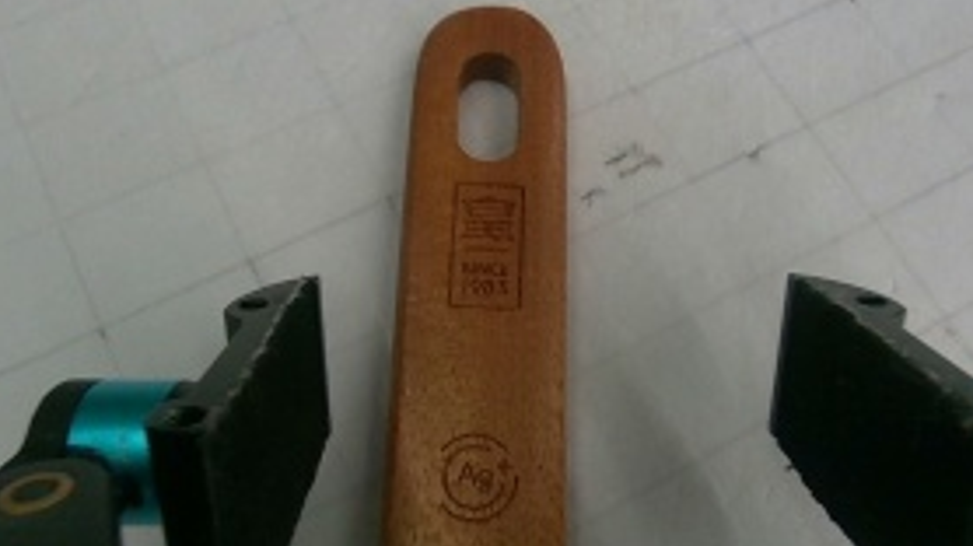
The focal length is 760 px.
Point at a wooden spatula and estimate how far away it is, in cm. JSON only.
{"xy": [474, 484], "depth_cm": 10.1}
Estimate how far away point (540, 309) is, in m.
0.109
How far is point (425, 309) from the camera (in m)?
0.109
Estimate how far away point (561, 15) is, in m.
0.137
